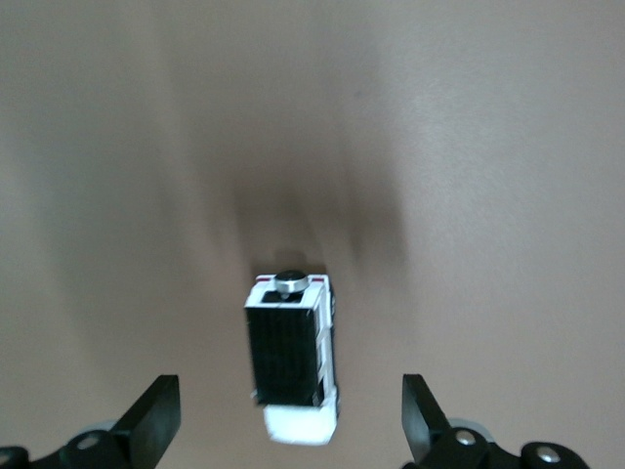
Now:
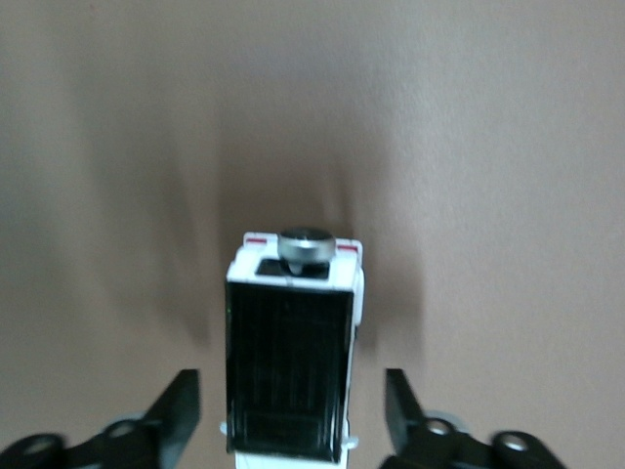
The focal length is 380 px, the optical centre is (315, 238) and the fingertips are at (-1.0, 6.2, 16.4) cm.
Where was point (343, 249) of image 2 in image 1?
[314, 281]
